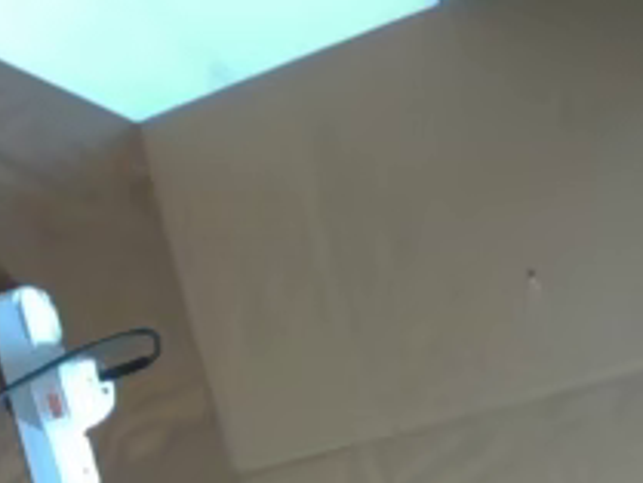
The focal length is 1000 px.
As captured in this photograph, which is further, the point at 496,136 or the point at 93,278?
the point at 496,136

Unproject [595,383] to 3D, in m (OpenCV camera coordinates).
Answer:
(0.256, 0.136, 0.975)

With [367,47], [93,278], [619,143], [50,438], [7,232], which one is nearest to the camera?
[50,438]

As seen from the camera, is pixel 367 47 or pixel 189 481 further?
pixel 367 47

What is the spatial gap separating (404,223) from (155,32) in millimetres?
319

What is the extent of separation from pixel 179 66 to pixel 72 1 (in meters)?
0.231

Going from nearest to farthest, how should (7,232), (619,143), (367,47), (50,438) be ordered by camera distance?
1. (50,438)
2. (7,232)
3. (619,143)
4. (367,47)

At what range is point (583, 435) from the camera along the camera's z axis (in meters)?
0.973

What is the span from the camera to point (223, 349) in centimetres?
106.7

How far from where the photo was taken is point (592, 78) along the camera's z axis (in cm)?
99.9

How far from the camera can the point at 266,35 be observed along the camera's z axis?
98.6cm

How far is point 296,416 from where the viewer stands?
3.419 feet

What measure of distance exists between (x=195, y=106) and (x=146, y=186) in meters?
0.103

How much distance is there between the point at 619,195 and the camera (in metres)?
0.984

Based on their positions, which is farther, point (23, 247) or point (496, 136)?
point (496, 136)

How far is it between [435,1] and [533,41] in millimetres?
108

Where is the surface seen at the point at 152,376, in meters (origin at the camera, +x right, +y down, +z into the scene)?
(-0.161, 0.128, 0.931)

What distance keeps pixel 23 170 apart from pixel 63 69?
136 millimetres

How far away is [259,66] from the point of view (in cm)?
107.4

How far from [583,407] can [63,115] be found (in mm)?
564

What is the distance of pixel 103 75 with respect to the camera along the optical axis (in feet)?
3.123

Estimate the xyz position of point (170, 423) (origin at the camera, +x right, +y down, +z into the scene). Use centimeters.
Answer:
(-14.5, 17.3, 93.5)

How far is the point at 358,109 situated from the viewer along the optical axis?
1053 millimetres
